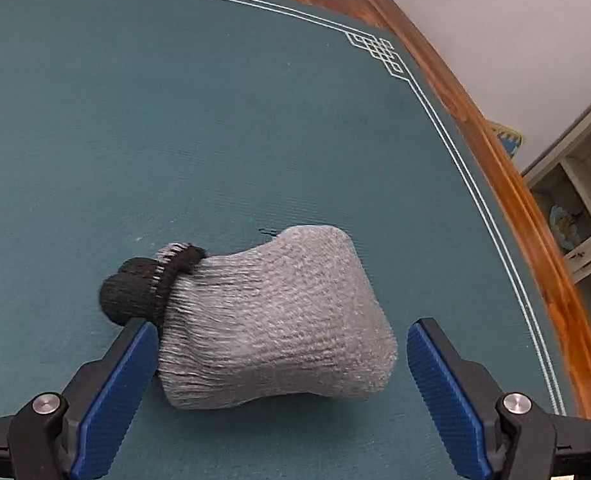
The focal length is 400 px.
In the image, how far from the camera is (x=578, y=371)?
27.7cm

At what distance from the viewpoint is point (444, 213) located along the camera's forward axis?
28.9 cm

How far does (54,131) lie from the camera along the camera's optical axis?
181mm

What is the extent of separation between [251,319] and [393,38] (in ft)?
1.49

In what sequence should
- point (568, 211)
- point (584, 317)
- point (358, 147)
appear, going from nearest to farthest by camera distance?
point (358, 147)
point (584, 317)
point (568, 211)

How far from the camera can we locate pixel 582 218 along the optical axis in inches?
52.62

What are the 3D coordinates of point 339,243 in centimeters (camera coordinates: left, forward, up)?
(-1.6, 14.4, -0.1)

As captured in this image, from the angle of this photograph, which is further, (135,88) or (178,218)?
(135,88)

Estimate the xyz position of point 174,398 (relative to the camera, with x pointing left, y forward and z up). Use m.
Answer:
(0.040, 0.122, -0.054)

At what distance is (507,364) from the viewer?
236mm

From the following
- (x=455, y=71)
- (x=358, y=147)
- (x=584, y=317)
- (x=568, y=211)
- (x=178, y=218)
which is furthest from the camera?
(x=568, y=211)

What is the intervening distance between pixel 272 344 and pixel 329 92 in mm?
242

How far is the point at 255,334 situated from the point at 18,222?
12.3 centimetres

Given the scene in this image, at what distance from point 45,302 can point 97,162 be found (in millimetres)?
81

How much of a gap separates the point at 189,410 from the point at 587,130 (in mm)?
1485

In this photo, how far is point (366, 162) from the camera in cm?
27.9

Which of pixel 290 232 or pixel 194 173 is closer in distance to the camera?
pixel 290 232

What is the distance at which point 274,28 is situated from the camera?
1.096 ft

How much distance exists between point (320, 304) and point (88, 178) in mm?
131

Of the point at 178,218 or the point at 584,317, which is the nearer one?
the point at 178,218

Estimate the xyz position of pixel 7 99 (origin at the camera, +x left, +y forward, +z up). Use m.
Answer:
(0.168, 0.175, 0.079)

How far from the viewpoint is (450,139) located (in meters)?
0.36

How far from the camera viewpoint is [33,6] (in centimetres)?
22.1
